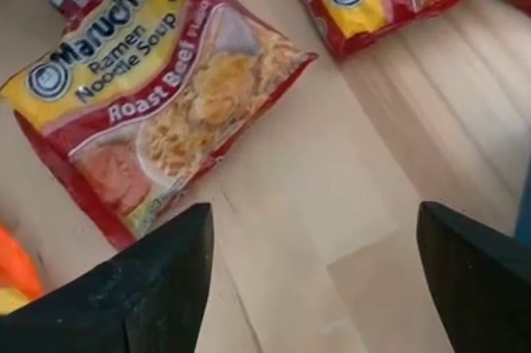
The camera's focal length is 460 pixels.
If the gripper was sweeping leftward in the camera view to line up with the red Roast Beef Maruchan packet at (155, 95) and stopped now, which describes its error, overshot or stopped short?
Stopped short
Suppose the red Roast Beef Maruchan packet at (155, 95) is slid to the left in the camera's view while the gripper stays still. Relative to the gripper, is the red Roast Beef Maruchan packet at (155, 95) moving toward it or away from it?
Away from it
